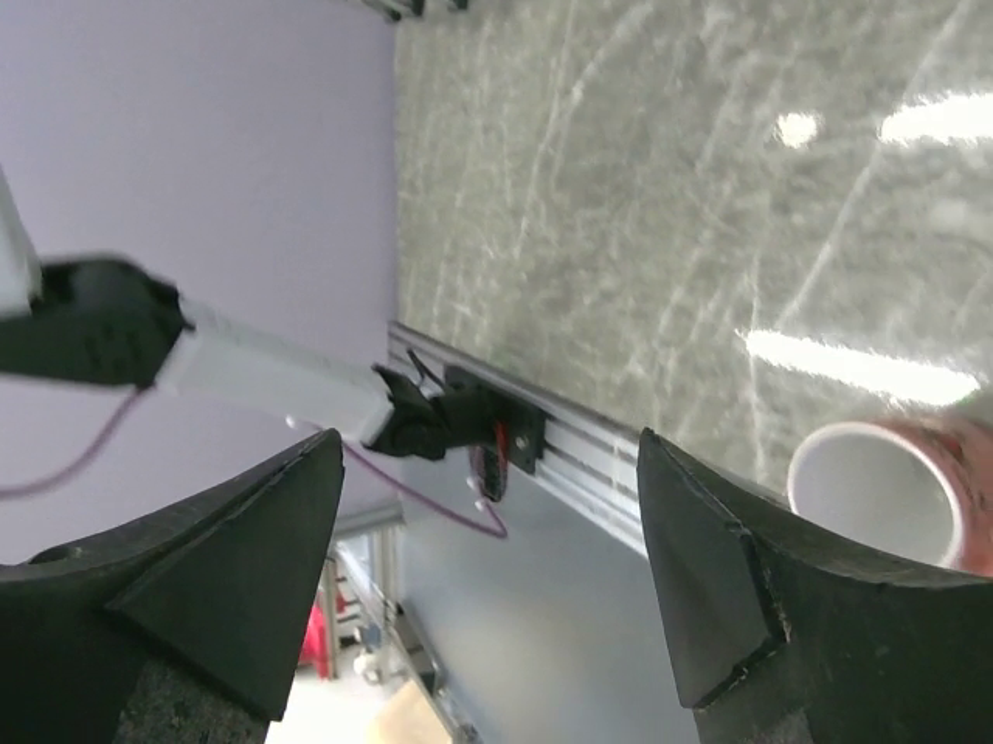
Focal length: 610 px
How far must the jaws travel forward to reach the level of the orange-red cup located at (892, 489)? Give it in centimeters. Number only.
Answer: 3.8
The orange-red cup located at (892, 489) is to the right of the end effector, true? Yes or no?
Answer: Yes.
